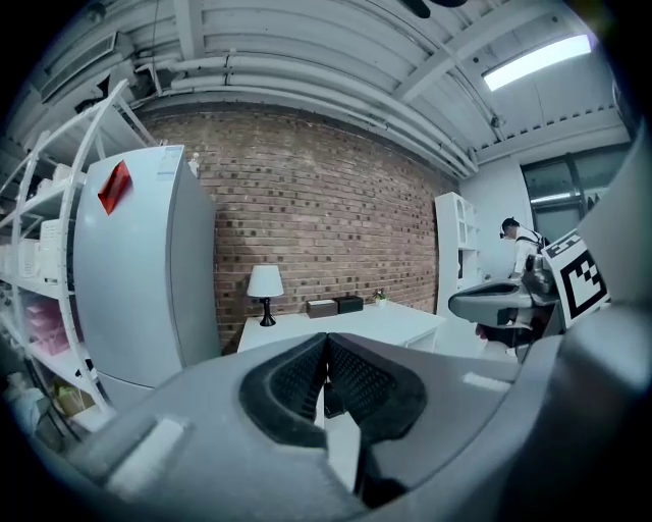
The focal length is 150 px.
1. Compute the depth of the red brick wall at (326,204) in camera coordinates. Roughly is fine.
About 46 in.
2. quick q: pixel (414,206) farther from cam than the small white-shaded lamp at (266,291)? Reply YES or NO.
YES.
3. Kindly provide the distance between pixel (216,295) and the red brick wall at (326,204). Roughly is fine.
About 41 in.
4. need distance the small white-shaded lamp at (266,291) to pixel (259,283)
Roughly is fine.
About 2 in.
5. Verify: pixel (290,140) has smaller depth from the camera than pixel (259,283). Reply YES or NO.
NO.
6. Compute the depth of pixel (216,295) in camera coordinates. Roughly is fine.
About 35 in.
7. How much distance lies between pixel (414,206) and pixel (239,275), point to point? Roughly is fine.
About 72 in.
